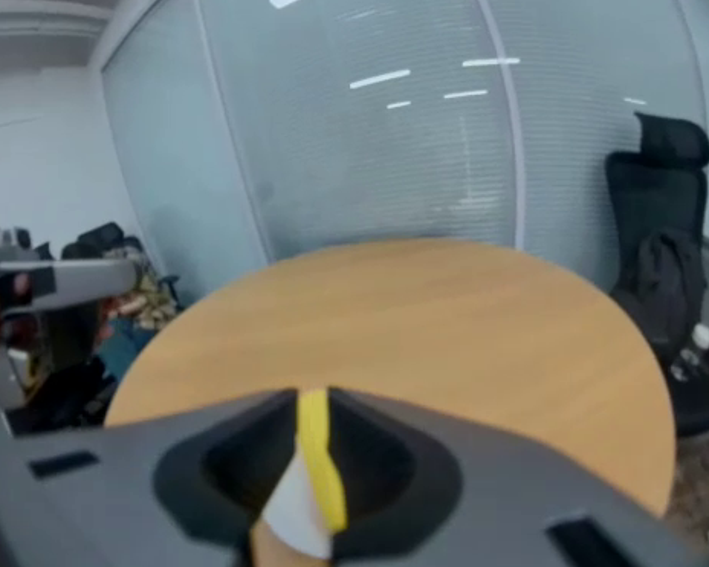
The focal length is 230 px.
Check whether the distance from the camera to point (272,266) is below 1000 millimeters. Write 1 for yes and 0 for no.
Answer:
1
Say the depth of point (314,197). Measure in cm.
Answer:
Estimated at 88.9 centimeters.
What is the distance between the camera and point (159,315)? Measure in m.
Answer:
Roughly 1.004 meters.
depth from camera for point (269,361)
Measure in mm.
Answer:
Roughly 344 millimeters from the viewpoint.
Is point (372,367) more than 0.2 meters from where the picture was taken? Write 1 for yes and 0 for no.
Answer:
1
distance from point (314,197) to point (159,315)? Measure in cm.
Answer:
Just about 108.0 centimeters.
